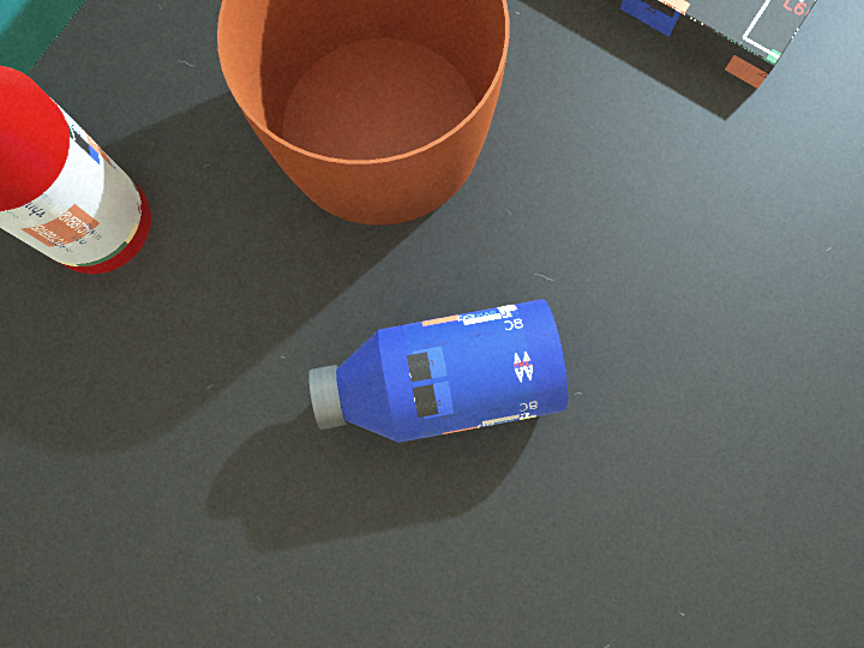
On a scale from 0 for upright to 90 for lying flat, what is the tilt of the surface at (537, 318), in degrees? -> 57
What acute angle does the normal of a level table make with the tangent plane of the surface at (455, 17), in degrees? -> 5
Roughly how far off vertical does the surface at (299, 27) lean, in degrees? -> 6
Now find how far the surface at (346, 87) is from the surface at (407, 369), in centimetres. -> 18.4
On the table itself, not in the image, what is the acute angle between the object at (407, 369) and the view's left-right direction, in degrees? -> 11
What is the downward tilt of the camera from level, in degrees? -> 78
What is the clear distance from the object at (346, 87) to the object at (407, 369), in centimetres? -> 6.0
